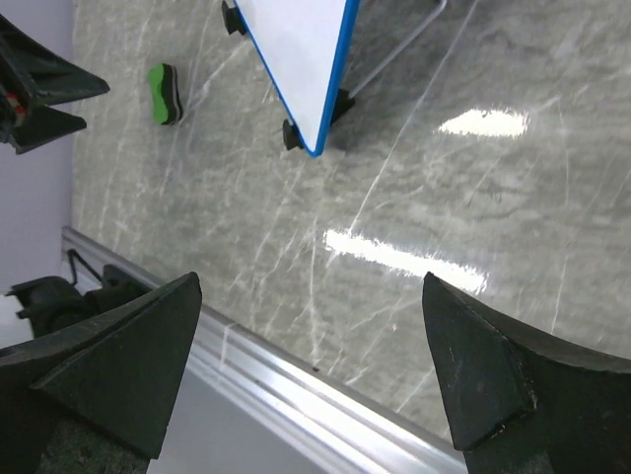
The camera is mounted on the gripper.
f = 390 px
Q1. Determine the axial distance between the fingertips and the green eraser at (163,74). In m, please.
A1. 0.37

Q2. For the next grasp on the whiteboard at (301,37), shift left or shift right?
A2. left

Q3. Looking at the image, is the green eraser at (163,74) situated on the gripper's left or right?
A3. left

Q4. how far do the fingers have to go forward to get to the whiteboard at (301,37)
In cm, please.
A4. 19

